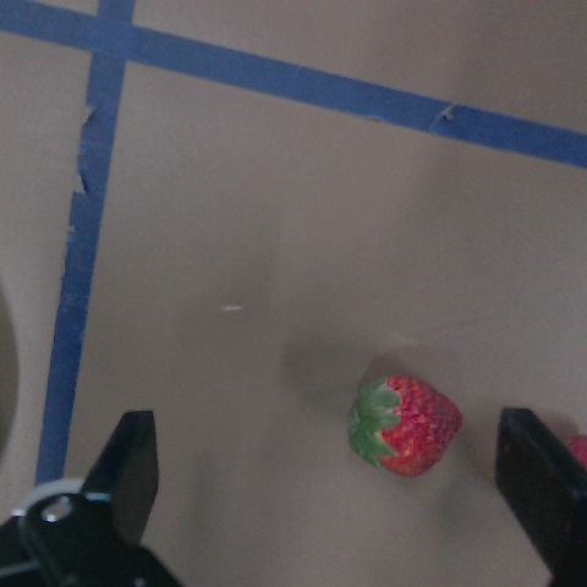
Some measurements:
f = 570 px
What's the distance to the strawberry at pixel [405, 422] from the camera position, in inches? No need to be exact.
The range from the camera to the strawberry at pixel [405, 422] is 7 inches.
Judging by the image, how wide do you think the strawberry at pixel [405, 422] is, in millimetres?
The real-world width of the strawberry at pixel [405, 422] is close to 31 millimetres.
